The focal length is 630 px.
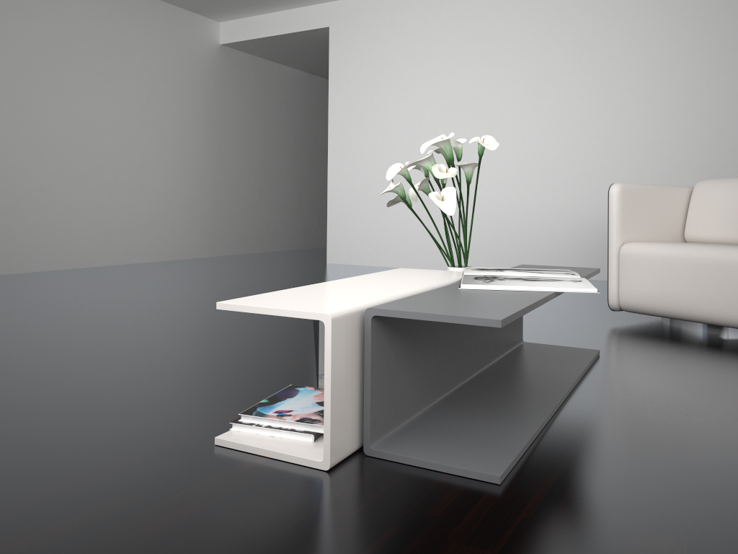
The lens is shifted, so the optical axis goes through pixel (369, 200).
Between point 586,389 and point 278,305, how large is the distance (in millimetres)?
1024

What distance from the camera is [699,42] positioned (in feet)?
14.7

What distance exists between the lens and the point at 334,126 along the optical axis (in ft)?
19.8

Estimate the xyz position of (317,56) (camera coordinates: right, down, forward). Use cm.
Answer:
(-59, -165, 729)

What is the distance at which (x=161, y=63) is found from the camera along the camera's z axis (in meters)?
6.10

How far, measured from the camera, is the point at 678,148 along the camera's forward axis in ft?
14.9

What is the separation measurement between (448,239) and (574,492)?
131 centimetres

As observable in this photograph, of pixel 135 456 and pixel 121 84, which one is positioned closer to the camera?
pixel 135 456

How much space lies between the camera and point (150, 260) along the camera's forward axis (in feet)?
19.7

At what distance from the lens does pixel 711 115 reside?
4447 millimetres

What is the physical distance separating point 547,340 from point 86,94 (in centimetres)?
446

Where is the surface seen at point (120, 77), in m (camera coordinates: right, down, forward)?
(-2.23, -1.11, 5.70)

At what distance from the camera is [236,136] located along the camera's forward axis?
23.0 feet

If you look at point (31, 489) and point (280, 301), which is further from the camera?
point (280, 301)

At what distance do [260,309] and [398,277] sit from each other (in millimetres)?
684

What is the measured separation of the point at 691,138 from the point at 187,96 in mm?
4566

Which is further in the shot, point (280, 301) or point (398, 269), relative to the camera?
point (398, 269)

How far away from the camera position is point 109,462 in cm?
131

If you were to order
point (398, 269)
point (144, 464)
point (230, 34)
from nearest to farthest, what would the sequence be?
point (144, 464) → point (398, 269) → point (230, 34)

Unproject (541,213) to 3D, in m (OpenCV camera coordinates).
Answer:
(1.37, 0.10, 5.04)

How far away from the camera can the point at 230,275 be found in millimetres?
4860

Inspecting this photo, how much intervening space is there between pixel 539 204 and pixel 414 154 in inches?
46.7

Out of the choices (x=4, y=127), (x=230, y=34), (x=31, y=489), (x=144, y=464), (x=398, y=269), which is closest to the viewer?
(x=31, y=489)
